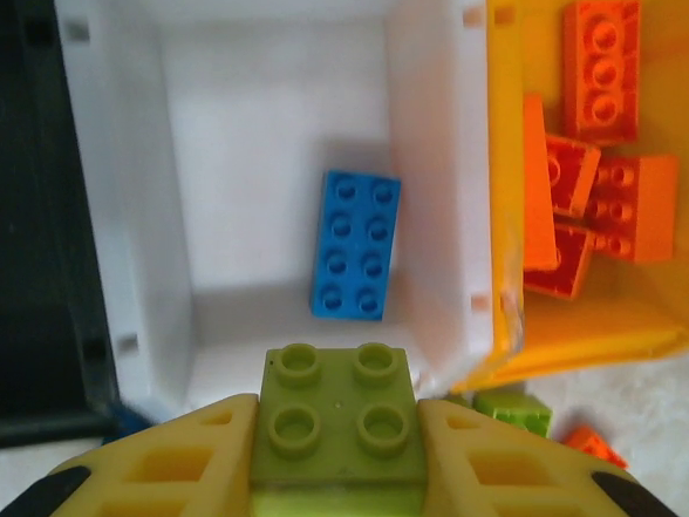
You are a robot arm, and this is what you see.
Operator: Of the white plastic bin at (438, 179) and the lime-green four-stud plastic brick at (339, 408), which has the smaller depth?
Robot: the lime-green four-stud plastic brick
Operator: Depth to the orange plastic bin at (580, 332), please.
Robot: around 20.5 cm
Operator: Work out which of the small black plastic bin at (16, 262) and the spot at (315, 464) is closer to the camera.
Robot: the spot at (315, 464)
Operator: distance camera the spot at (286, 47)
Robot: around 20.0 cm
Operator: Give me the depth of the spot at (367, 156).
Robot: around 21.4 cm
